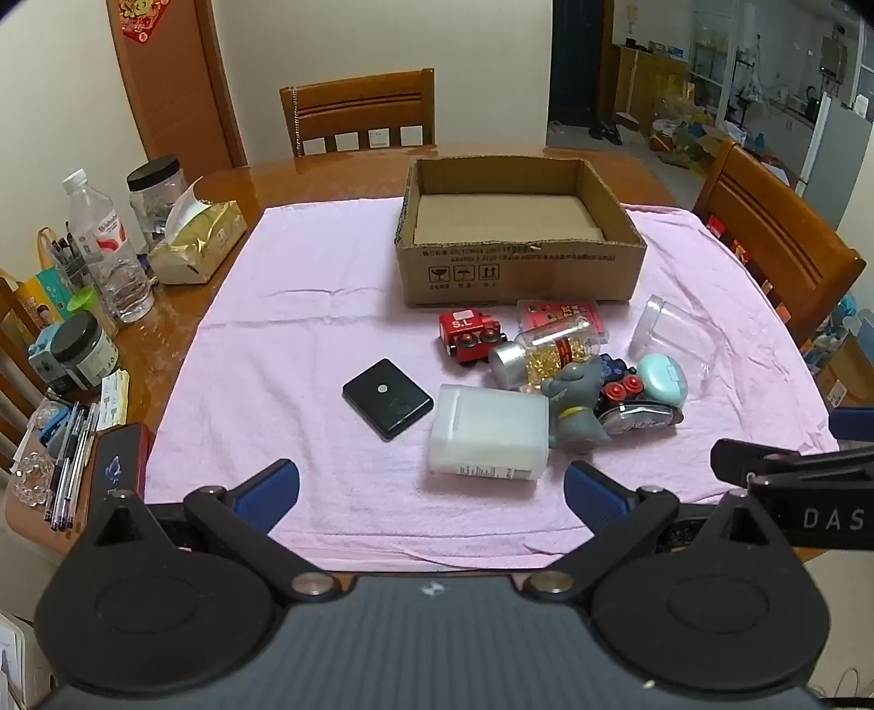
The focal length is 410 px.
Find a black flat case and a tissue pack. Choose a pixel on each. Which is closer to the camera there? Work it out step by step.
Black flat case: at (385, 397), depth ≈ 34.0 cm
Tissue pack: at (200, 239), depth ≈ 45.6 cm
Comparison: 34.0 < 45.6
Answer: black flat case
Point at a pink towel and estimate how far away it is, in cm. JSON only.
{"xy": [307, 328], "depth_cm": 40.7}
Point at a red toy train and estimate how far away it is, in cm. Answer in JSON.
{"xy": [470, 333], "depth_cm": 36.0}
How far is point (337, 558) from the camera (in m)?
0.26
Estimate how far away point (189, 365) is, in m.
0.38
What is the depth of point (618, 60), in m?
2.65
